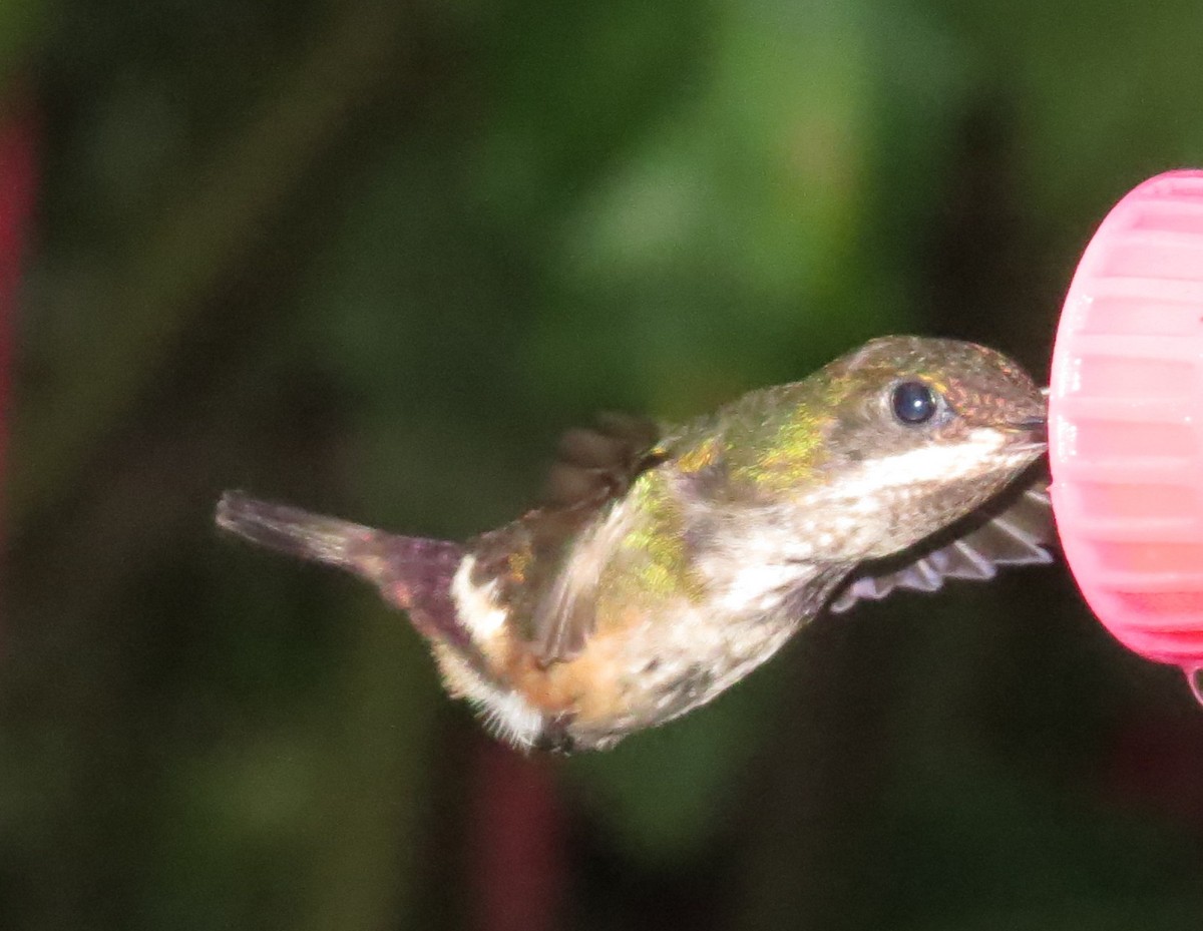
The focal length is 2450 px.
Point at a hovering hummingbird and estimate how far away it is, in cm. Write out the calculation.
Pixel: (710, 535)
Edges: (229, 529), (1041, 439)
Size in pixels = sqrt((1041 - 229)^2 + (529 - 439)^2) = 817 px
True size: about 6.5 cm
Distance = focal length * true size / size in pixels = 2450 * 6.5 / 817 = 19.5 cm
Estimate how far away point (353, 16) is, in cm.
26.6
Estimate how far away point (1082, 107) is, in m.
0.225
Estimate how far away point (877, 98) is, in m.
0.208
